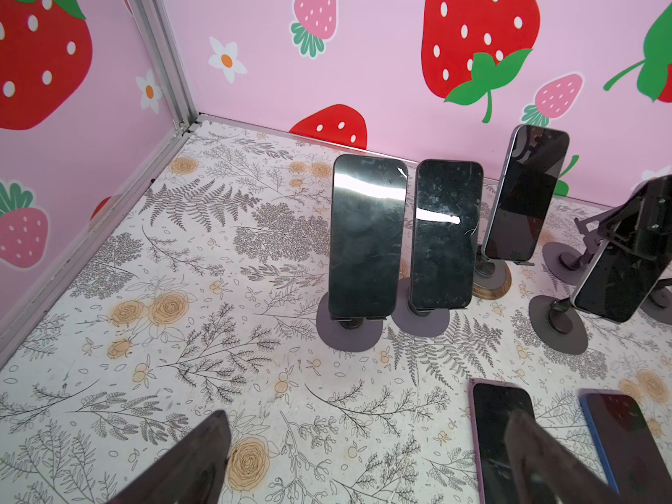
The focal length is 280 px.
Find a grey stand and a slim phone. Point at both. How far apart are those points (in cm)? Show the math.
Grey stand: pixel (349, 340), depth: about 33.6 cm
Slim phone: pixel (368, 196), depth: about 26.5 cm
Offset in the image plane: about 14.5 cm
Depth offset = 33.6 - 26.5 = 7.1 cm
Straight-line distance = sqrt(offset in the image plane^2 + depth offset^2) = sqrt(14.5^2 + 7.1^2) = 16.1 cm
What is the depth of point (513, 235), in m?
0.352
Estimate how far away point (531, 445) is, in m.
0.079
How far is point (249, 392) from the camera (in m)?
0.290
